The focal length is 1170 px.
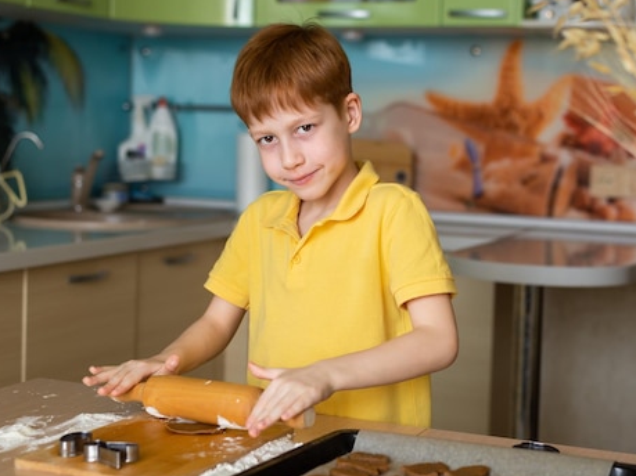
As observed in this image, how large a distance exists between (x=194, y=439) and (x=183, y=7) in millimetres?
2307

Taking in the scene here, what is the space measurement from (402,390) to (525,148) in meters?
1.94

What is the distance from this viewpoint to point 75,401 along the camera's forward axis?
139cm

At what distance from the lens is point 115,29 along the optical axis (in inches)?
143

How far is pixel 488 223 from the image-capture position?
3.40 meters

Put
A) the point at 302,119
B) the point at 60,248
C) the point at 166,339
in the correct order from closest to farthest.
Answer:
the point at 302,119
the point at 60,248
the point at 166,339

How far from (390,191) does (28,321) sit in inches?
46.9

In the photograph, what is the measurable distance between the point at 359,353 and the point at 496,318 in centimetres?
159

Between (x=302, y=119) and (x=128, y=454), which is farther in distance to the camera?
(x=302, y=119)

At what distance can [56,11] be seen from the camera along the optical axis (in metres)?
3.05

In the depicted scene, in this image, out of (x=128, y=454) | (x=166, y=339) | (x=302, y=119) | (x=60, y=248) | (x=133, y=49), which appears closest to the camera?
(x=128, y=454)

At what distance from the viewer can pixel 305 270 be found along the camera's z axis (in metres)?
1.54

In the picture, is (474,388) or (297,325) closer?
(297,325)

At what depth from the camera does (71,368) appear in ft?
8.51

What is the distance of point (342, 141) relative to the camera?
4.93ft

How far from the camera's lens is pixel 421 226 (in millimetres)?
1482

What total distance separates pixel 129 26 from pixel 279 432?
98.4 inches

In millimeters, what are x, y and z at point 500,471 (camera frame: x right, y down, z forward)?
(168, 214, 1076)

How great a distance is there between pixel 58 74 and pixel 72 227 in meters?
0.68

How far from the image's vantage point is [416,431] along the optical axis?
1.28m

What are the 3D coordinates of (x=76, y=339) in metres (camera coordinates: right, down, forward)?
(-0.54, 0.23, 2.61)

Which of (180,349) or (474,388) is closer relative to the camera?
(180,349)

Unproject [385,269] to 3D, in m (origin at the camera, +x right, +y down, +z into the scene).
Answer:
(0.09, 0.04, 1.52)
